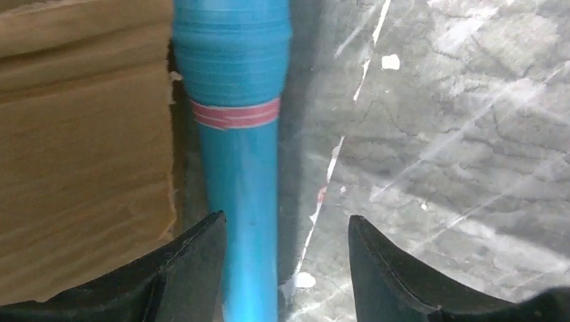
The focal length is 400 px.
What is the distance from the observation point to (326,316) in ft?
0.712

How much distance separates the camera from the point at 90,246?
129mm

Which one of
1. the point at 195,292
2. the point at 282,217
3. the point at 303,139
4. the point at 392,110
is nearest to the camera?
the point at 195,292

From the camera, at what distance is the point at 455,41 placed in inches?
5.27

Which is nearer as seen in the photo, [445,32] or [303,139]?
[445,32]

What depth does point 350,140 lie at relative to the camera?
16.9 centimetres

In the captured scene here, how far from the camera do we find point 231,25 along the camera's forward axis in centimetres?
12.8

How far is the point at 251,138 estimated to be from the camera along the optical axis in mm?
153

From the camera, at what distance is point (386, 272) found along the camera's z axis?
8.6cm

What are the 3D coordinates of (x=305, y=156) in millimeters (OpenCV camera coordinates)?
(10, -2, 185)

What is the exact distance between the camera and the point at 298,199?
19.6 centimetres

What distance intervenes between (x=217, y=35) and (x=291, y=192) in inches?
3.62

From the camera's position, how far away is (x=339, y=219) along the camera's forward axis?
0.188 m

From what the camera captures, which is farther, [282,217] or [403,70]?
[282,217]

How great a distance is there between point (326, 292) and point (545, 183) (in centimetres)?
12.1

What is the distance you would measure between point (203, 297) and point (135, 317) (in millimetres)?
47

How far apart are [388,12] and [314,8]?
1.19 inches

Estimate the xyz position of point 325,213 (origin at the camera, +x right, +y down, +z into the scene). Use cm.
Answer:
(2.0, 2.6, 19.1)

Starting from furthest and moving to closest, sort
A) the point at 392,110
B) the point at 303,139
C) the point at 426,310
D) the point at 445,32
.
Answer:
1. the point at 303,139
2. the point at 392,110
3. the point at 445,32
4. the point at 426,310

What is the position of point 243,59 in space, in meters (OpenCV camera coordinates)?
(-0.014, -0.034, 0.135)

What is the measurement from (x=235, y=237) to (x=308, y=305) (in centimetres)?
7.6

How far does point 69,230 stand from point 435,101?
5.13 inches

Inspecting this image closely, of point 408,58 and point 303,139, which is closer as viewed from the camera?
point 408,58
